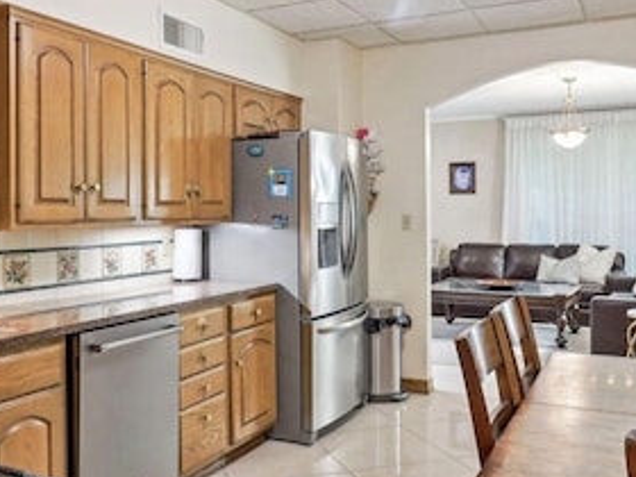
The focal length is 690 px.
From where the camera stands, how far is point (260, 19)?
421 centimetres

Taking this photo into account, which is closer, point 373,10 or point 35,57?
point 35,57

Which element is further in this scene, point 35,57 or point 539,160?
point 539,160

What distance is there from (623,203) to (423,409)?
5.18 metres

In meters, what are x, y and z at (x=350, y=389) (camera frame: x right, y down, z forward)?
(0.20, 0.91, 4.29)

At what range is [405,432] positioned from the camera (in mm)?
4037

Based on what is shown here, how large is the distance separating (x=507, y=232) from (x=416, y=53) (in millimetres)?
4623

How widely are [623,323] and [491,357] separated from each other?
11.0 feet

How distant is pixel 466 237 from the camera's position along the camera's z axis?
9.27 metres

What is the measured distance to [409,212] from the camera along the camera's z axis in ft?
16.0

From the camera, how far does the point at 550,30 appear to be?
4.50 meters

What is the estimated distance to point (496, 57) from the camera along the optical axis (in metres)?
4.65

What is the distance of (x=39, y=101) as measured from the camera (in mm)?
2672

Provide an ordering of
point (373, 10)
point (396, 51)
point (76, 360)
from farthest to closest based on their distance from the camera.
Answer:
point (396, 51) → point (373, 10) → point (76, 360)

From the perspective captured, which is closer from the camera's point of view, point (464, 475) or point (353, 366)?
point (464, 475)

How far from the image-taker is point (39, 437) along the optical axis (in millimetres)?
2376

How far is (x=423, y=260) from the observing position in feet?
15.9

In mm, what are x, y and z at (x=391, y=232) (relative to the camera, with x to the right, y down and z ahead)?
(514, -49, 4905)

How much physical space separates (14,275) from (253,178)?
1.43 meters

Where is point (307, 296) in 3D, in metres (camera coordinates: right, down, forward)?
(-0.06, 0.31, 3.84)

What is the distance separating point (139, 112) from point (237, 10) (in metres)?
1.14

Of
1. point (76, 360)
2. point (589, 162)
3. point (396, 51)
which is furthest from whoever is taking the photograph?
point (589, 162)

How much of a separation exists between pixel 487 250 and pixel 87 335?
6.54 metres
